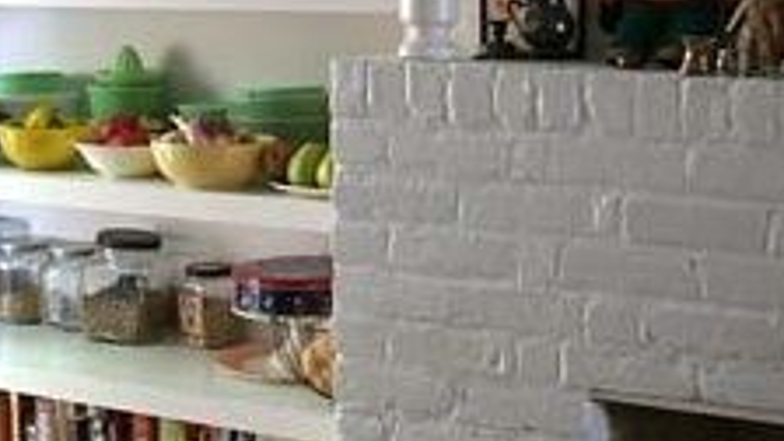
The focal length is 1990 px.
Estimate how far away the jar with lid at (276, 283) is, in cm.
356.8
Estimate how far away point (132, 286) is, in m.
3.990
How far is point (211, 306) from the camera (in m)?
3.889
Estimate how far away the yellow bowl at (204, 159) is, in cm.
361.3
